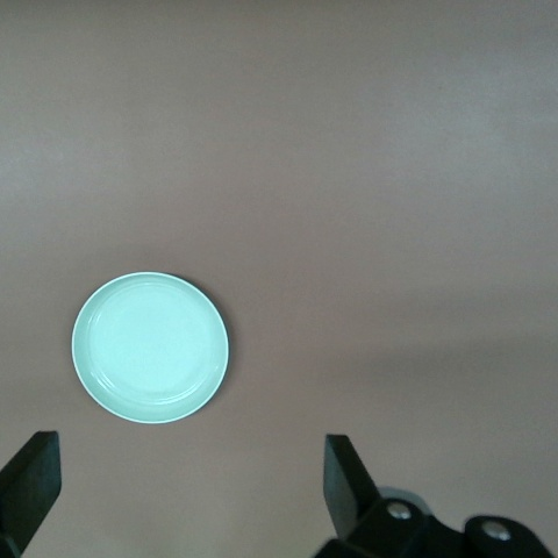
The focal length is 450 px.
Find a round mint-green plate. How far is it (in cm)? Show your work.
Position in the image: (149, 334)
Edges: (72, 347), (227, 347)
Span in the image = 227 − 72 = 155 px
Physical span ≈ 19.5 cm
Distance = focal length × physical span ÷ span in the image = 450 × 19.5 ÷ 155 = 56.6 cm
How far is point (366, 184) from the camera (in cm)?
54.7
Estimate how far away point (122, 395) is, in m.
0.591
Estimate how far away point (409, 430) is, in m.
0.594
